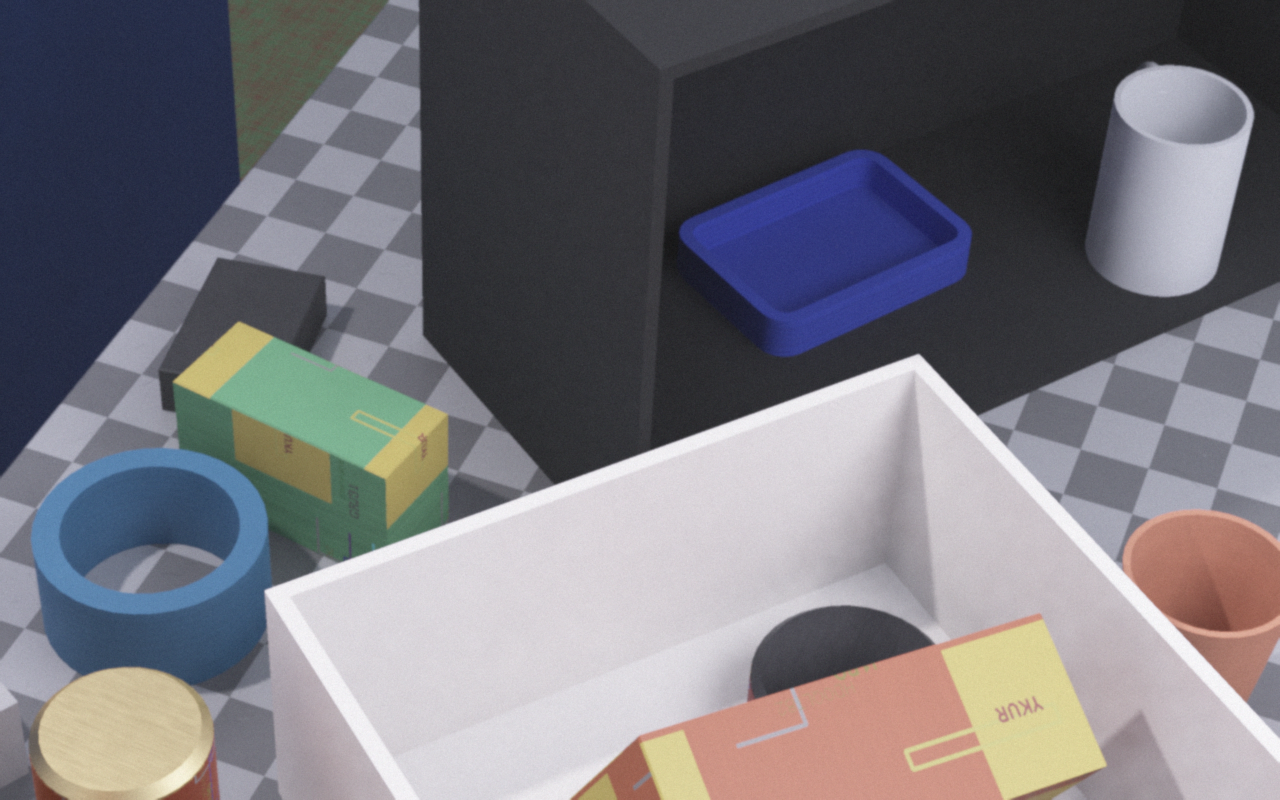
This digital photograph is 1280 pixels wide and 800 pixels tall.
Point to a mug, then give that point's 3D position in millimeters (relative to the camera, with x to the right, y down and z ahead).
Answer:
(1167,183), at (255, -105, 1332)

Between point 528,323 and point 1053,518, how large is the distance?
265 mm

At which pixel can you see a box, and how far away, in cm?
(317, 443), 118.6 cm

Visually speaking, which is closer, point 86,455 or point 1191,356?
point 86,455

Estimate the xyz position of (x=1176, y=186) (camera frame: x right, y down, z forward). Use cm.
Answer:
(25.9, -10.3, 133.2)

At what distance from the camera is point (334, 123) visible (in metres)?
1.464

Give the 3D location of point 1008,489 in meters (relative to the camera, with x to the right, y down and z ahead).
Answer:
(0.150, 0.036, 1.121)

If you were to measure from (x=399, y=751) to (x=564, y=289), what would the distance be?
20.9cm

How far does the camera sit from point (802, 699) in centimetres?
100.3

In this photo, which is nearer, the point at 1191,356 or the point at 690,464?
the point at 690,464

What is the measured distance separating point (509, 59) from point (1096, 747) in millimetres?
373

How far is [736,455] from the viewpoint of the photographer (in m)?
1.134

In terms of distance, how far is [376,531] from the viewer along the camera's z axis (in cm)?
119.8

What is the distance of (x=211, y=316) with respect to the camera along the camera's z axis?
1.306m

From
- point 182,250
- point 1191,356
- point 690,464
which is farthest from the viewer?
point 182,250

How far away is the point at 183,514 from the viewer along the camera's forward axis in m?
1.218

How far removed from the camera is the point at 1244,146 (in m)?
1.336

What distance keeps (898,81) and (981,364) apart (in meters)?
0.179

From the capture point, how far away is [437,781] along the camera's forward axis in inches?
44.67
